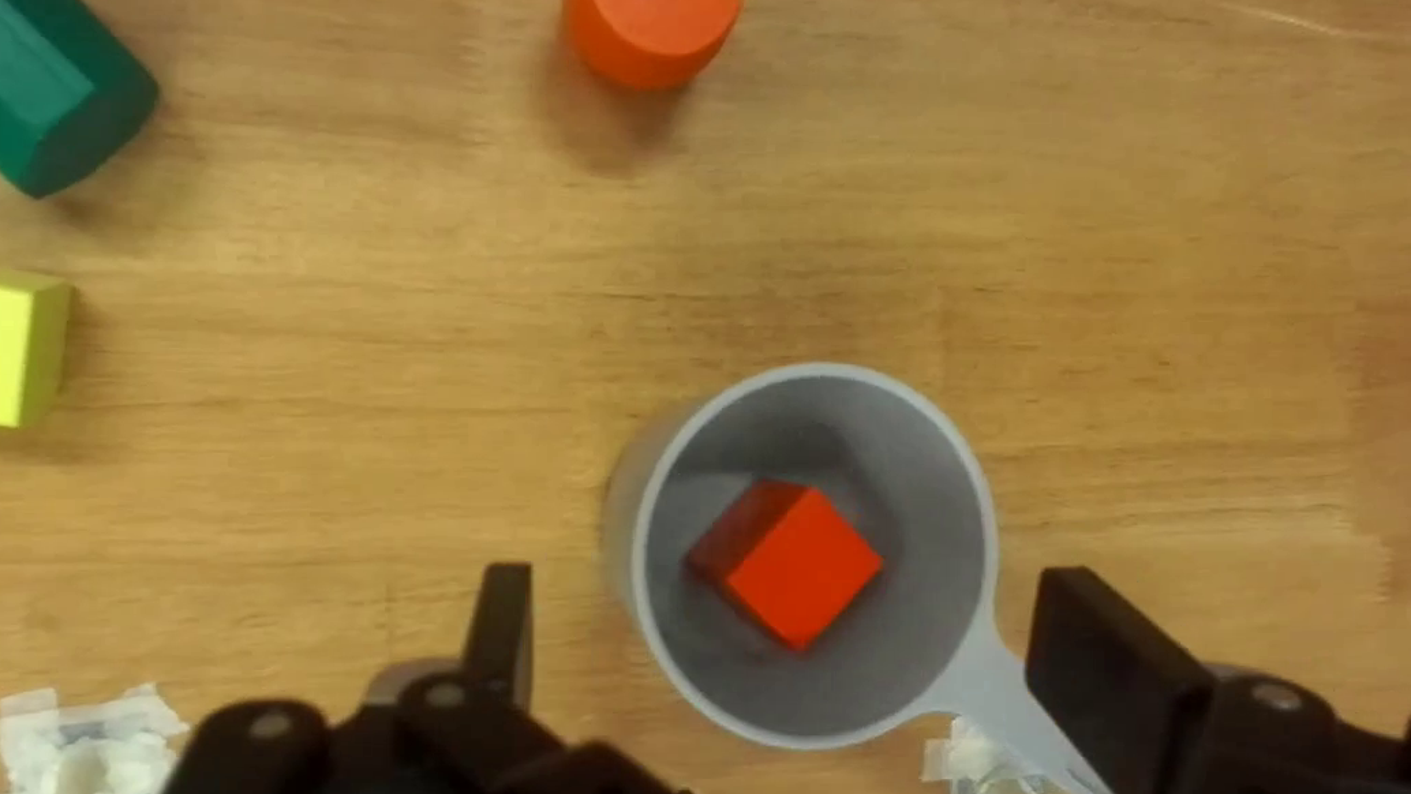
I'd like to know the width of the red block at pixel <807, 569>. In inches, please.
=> The red block at pixel <807, 569> measures 1.6 in across.
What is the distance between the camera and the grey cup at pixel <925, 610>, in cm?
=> Looking through the camera, the grey cup at pixel <925, 610> is about 24.5 cm away.
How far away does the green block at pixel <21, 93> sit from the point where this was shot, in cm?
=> The distance from the camera to the green block at pixel <21, 93> is 19.5 cm.
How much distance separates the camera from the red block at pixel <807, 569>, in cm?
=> The z-distance from the camera to the red block at pixel <807, 569> is 24.7 cm.
